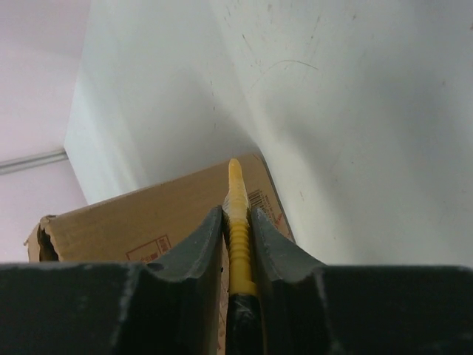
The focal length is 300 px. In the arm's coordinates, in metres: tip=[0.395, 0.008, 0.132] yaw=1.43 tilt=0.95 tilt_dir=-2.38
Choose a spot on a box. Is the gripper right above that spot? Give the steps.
Box: pixel (138, 225)
Spot straight below the gripper: (243, 202)
Offset right in the picture ≈ -0.073 m
Offset up in the picture ≈ -0.034 m
Picture right, in the arm's axes = (cos(yaw), sin(yaw)) = (cos(1.43), sin(1.43)) = (0.140, 0.990)
Picture up, in the arm's axes = (-sin(yaw), cos(yaw)) = (-0.990, 0.140)
Move = offset right × picture right + offset up × picture up = -0.073 × (0.140, 0.990) + (-0.034) × (-0.990, 0.140) = (0.023, -0.077) m
Target = tip + move = (0.395, 0.008) + (0.023, -0.077) = (0.418, -0.069) m
Length of the move = √(0.023² + (-0.077)²) = 0.080 m
Lined up (within 0.02 m)? 0.080 ≥ 0.02, so no
